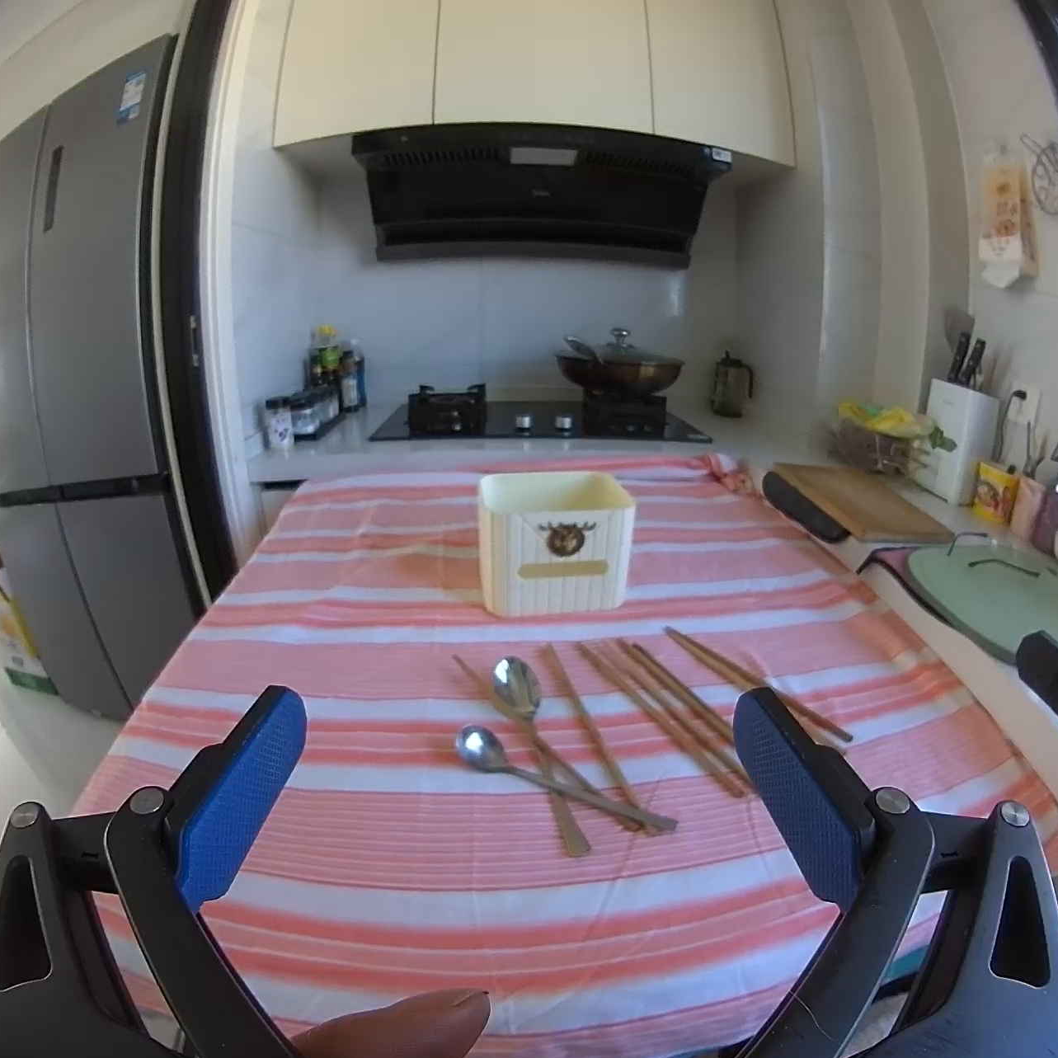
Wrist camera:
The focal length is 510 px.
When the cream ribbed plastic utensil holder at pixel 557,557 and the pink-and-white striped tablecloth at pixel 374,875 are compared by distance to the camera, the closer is the pink-and-white striped tablecloth.
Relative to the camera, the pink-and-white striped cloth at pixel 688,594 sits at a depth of 23 inches.
